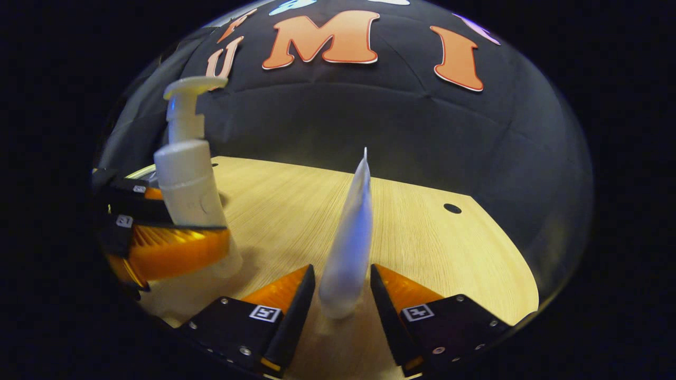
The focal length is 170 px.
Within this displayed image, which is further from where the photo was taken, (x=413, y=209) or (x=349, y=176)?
(x=349, y=176)

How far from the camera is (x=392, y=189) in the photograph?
46.4 centimetres

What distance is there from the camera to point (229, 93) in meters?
0.43

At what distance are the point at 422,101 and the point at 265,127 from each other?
0.50 metres

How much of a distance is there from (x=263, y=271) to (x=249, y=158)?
57.3cm

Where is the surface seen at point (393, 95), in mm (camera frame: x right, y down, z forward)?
(141, -295, 355)

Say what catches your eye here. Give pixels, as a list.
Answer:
- tube (351, 231)
- bottle (184, 169)

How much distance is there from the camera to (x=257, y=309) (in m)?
0.07

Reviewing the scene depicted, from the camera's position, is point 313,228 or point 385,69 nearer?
point 313,228

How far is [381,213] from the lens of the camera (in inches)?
13.55

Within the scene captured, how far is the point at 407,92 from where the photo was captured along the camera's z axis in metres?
0.34

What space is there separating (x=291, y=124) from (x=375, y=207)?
0.38m

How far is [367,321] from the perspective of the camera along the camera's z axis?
131mm

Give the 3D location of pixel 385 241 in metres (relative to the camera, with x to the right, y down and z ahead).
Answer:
(0.077, 0.088, 0.265)

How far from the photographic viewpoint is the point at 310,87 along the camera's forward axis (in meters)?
0.39

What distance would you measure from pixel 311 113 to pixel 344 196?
295 mm

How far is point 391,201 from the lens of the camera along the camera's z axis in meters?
0.40

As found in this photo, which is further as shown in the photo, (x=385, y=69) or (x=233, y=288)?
(x=385, y=69)
